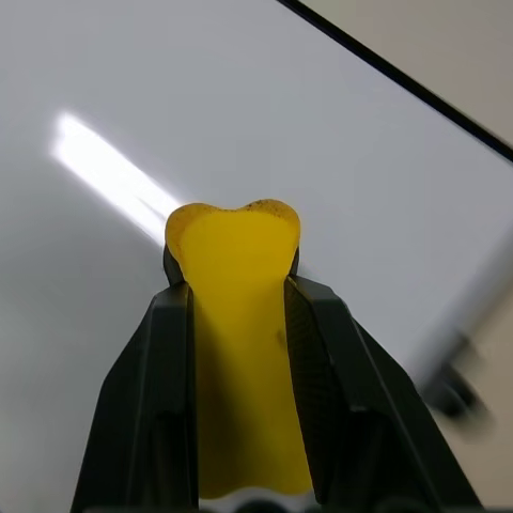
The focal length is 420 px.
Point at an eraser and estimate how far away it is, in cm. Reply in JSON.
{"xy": [236, 322], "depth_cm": 9.6}
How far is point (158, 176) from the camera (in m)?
0.16
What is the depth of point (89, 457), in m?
0.06
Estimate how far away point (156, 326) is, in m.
0.08
